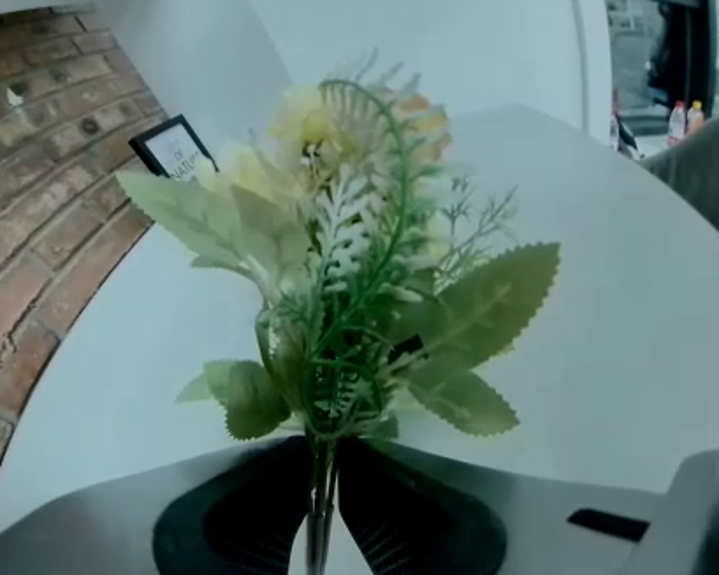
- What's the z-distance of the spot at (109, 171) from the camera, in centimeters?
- 30.7 cm
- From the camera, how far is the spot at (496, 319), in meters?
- 0.096 m
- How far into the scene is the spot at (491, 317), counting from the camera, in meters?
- 0.096 m
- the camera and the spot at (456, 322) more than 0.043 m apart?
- Yes
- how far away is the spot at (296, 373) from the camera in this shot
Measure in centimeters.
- 8.9 cm
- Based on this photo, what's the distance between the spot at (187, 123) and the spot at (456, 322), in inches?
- 21.9 in
